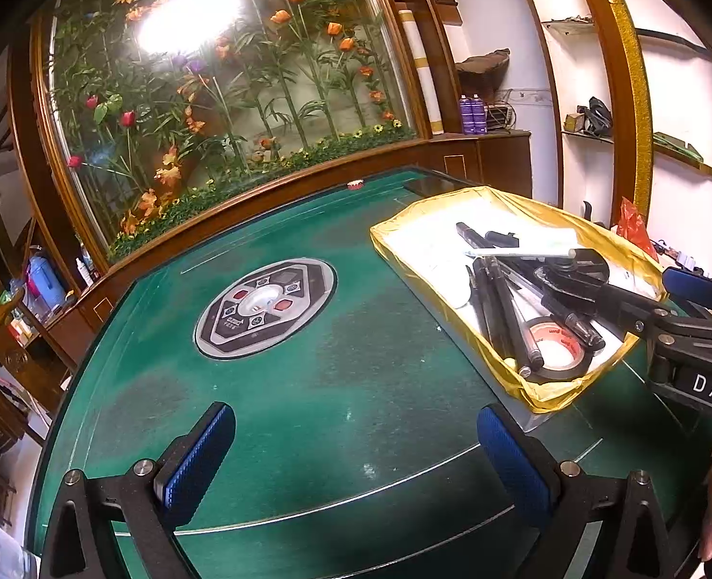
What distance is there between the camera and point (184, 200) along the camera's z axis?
3.972ft

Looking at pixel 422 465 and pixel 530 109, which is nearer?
pixel 422 465

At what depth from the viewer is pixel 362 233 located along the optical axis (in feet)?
1.46

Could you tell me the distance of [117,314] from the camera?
19.89 inches

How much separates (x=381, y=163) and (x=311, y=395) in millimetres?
1346

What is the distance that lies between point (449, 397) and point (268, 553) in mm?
155

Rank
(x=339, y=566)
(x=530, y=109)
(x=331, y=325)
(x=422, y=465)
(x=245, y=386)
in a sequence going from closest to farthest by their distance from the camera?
(x=339, y=566) → (x=422, y=465) → (x=245, y=386) → (x=331, y=325) → (x=530, y=109)

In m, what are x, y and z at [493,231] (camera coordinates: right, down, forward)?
(0.165, -0.073, 0.325)

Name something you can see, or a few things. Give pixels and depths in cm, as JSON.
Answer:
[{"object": "green worktop", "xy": [288, 380], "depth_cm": 23.2}]

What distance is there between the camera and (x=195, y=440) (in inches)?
2.93

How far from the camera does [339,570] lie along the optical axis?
102mm

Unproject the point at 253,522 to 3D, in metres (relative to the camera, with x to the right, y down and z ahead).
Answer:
(-0.065, 0.143, 0.133)

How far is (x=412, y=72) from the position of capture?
1.18m

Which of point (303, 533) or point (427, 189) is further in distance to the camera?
point (427, 189)

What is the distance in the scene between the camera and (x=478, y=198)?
379 millimetres

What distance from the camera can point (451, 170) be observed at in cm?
140.1

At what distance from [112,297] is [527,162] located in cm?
237.8

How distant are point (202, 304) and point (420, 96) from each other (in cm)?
143.9
